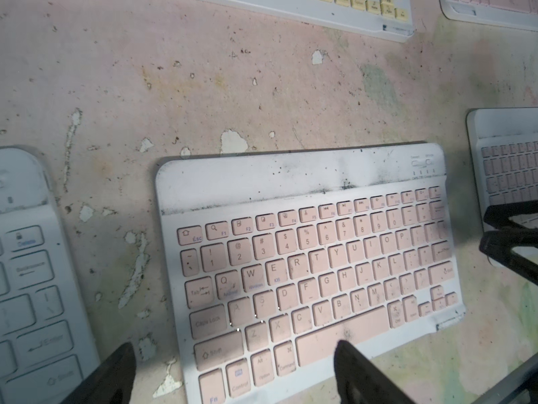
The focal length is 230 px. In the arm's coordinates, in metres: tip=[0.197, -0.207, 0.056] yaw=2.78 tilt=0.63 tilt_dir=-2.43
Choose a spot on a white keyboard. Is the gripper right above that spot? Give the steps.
White keyboard: pixel (310, 246)
Spot straight below the gripper: (212, 305)
Gap right in the picture ≈ 0.068 m
Gap up in the picture ≈ 0.031 m
Picture right, in the arm's axes = (cos(yaw), sin(yaw)) = (cos(2.78), sin(2.78)) = (-0.935, 0.354)
Picture up, in the arm's axes = (-sin(yaw), cos(yaw)) = (-0.354, -0.935)
Move = gap right · picture right + gap up · picture up = 0.068 · (-0.935, 0.354) + 0.031 · (-0.354, -0.935) = (-0.075, -0.005) m
Goal = tip + move = (0.197, -0.207) + (-0.075, -0.005) = (0.122, -0.212) m
Length of the move = √((-0.075)² + (-0.005)²) = 0.075 m
Lined up (within 0.02 m)? 0.075 ≥ 0.02, so no
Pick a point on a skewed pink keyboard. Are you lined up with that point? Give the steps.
Skewed pink keyboard: pixel (299, 278)
Spot straight below the gripper: (212, 305)
Gap right in the picture ≈ 0.061 m
Gap up in the picture ≈ 0.011 m
Picture right, in the arm's axes = (cos(yaw), sin(yaw)) = (cos(2.78), sin(2.78)) = (-0.935, 0.354)
Picture up, in the arm's axes = (-sin(yaw), cos(yaw)) = (-0.354, -0.935)
Move = gap right · picture right + gap up · picture up = 0.061 · (-0.935, 0.354) + 0.011 · (-0.354, -0.935) = (-0.061, 0.011) m
Goal = tip + move = (0.197, -0.207) + (-0.061, 0.011) = (0.136, -0.196) m
Length of the move = √((-0.061)² + 0.011²) = 0.062 m
Lined up (within 0.02 m)? 0.062 ≥ 0.02, so no
